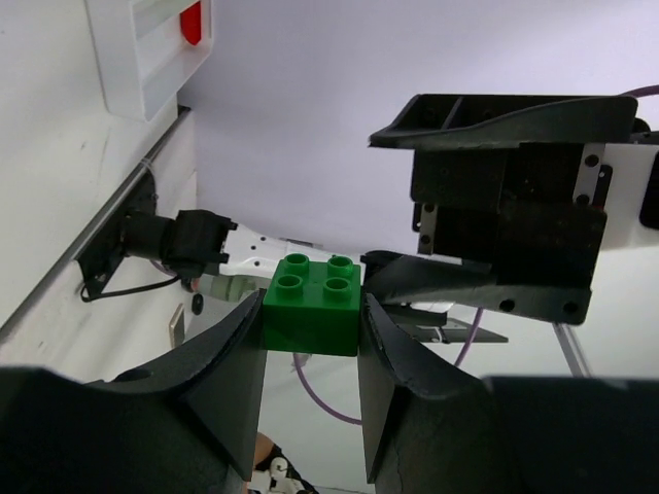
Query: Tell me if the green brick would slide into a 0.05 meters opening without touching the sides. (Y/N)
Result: Y
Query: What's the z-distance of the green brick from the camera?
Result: The green brick sits about 0.127 meters away.
